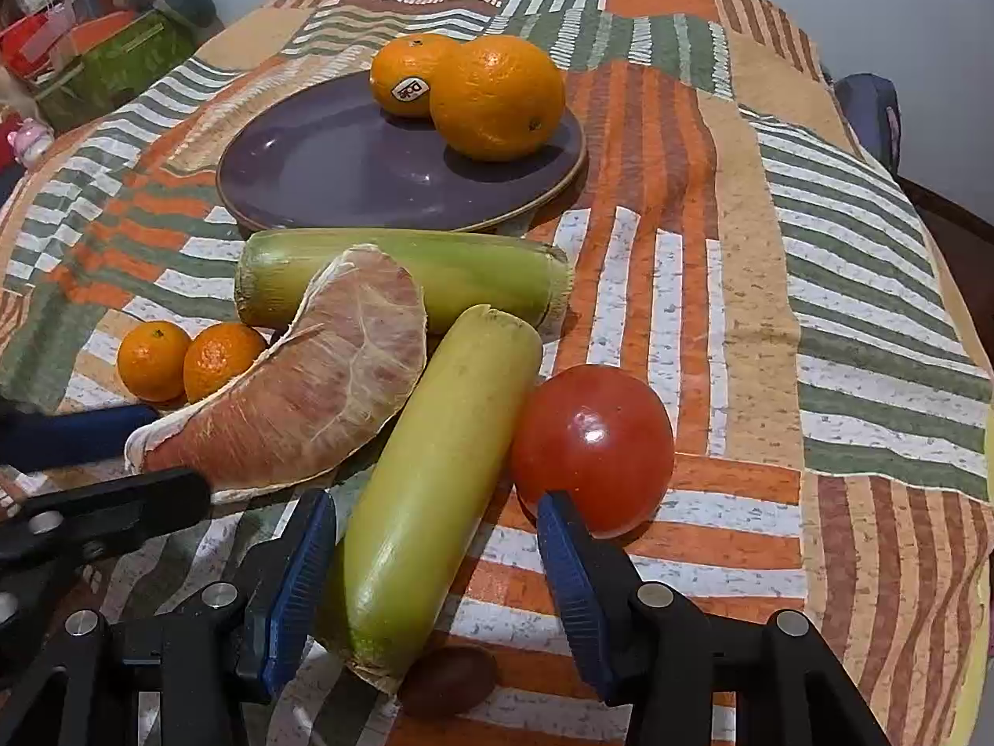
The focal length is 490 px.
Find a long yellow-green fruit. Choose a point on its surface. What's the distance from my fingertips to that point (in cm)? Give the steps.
Where the fingertips would meet: at (437, 519), depth ≈ 12.9 cm
Long yellow-green fruit: at (422, 500), depth ≈ 11.7 cm
Forward = object depth - fingertip depth = 11.7 - 12.9 = -1.2 cm
Right of the fingertips ≈ -0.4 cm
Down from the fingertips ≈ -0.8 cm
Distance = √(forward² + right² + down²) = √((-1.2)² + (-0.4)² + (-0.8)²) = 1.5 cm
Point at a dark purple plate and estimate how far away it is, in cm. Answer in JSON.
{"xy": [318, 160], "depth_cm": 24.4}
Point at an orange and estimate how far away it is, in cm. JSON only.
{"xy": [496, 96], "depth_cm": 18.3}
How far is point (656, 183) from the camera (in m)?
0.20
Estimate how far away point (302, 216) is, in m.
0.21
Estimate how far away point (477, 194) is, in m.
0.21
